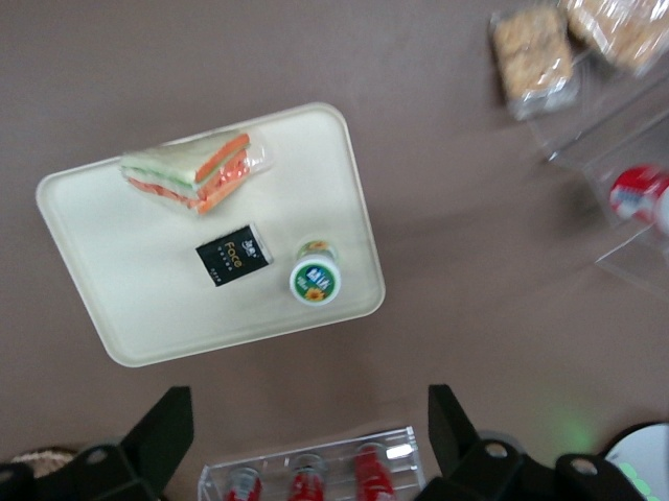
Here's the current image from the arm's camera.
the surface at (533, 478) depth from viewpoint	0.092 m
nearest pick (the surface at (496, 478), the surface at (342, 257))	the surface at (496, 478)
true distance the surface at (101, 149) to the surface at (496, 478)	0.514 m
camera-to-surface at (101, 149) distance	0.462 m
the surface at (602, 381) depth (from camera)	0.558 m
the surface at (497, 265) camera range	0.507 m
camera range to the surface at (585, 99)	0.450 m
